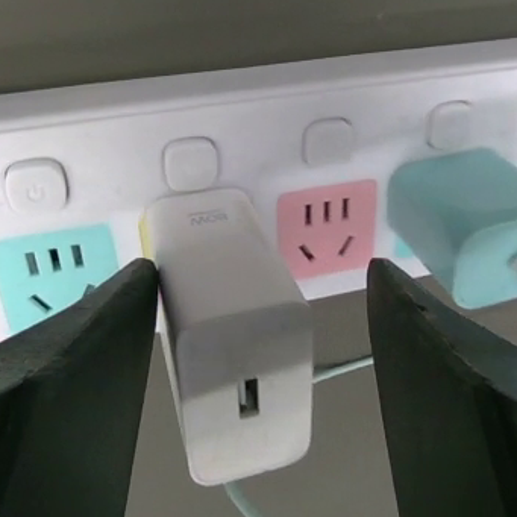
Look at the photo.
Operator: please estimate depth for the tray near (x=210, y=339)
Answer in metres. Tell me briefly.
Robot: I'd need a view that shows the tray, and this one doesn't.
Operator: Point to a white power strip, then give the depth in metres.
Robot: (x=96, y=134), 0.158m
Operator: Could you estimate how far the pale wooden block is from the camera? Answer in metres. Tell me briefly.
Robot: No pale wooden block in view, so I can't say.
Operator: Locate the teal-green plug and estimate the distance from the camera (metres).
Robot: (x=485, y=226), 0.158m
